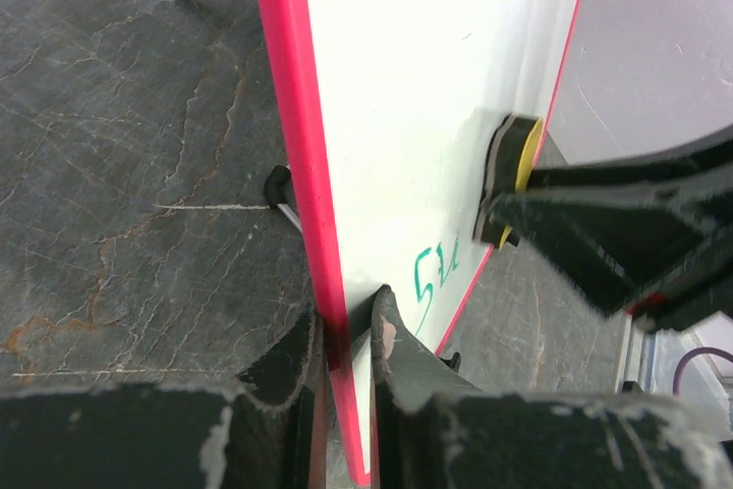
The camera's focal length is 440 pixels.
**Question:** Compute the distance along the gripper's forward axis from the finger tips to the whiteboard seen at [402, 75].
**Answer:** 1in

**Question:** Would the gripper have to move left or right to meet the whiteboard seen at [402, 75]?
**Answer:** right

